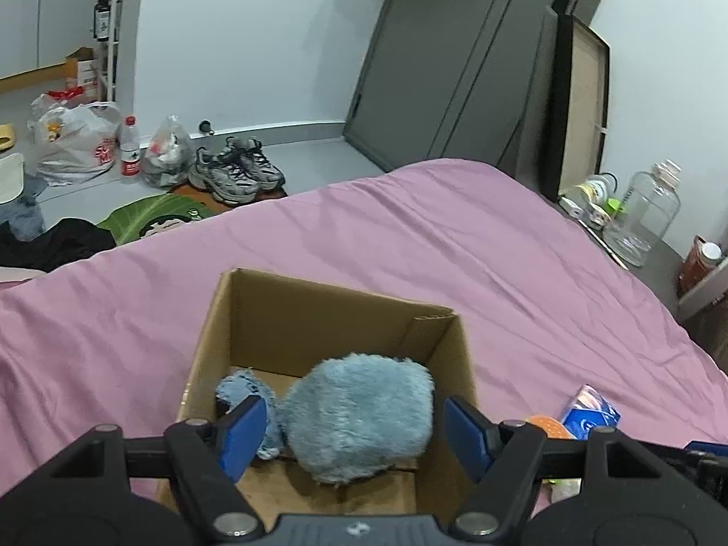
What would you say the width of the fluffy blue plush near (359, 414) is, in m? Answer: roughly 0.090m
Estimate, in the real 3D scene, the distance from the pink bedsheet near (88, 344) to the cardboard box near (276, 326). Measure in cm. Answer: roughly 15.2cm
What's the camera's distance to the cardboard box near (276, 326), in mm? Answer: roughly 269mm
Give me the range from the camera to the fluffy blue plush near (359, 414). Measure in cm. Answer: roughly 20.4cm
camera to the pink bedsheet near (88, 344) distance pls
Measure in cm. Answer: roughly 26.6cm
